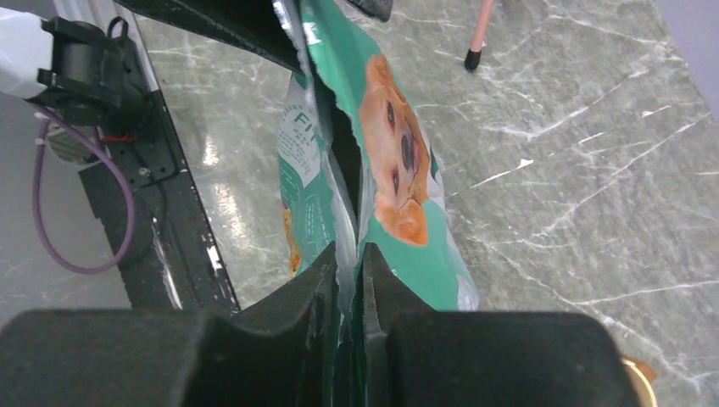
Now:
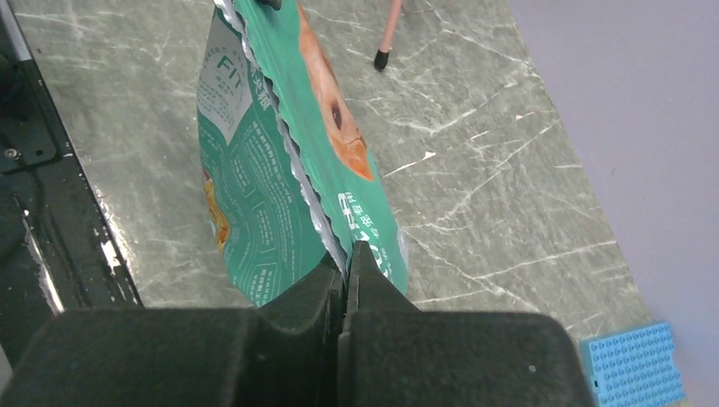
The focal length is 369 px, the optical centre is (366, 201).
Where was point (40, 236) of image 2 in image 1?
[163, 240]
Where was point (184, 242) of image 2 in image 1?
[273, 250]
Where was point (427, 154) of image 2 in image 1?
[523, 162]
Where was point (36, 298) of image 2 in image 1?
[161, 292]
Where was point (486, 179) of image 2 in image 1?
[596, 189]
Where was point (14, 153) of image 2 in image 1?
[145, 170]
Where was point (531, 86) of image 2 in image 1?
[668, 73]
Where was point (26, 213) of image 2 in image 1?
[154, 220]
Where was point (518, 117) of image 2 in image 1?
[646, 113]
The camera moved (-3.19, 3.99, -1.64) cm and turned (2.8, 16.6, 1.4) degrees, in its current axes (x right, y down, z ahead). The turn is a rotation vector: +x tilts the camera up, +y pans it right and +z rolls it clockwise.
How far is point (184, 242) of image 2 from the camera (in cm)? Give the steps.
Match in image 1: (273, 250)
Lens distortion: small
With the camera's turn undone = (273, 250) rotated by (-2.8, -16.6, -1.4) degrees = (147, 280)
Shift in y = 280 - 242 = 38 px
Pixels from centre = 280 - 201 = 79 px
Depth = (focal length * move down - pixels from centre * move ahead) / shift = (369 * 3.99 - 79 * (-1.64)) / 38 = (1472.31 - (-129.56)) / 38 = 1601.87 / 38 = 42.2 cm
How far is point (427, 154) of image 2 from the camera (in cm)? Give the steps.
Match in image 1: (523, 162)
Lens distortion: small
With the camera's turn undone = (523, 162) rotated by (-2.8, -16.6, -1.4) degrees = (407, 180)
Shift in y = 180 - 154 = 26 px
Pixels from centre = 180 - 201 = -21 px
Depth = (focal length * move down - pixels from centre * move ahead) / shift = (369 * 3.99 - (-21) * (-1.64)) / 26 = (1472.31 - 34.44) / 26 = 1437.87 / 26 = 55.3 cm
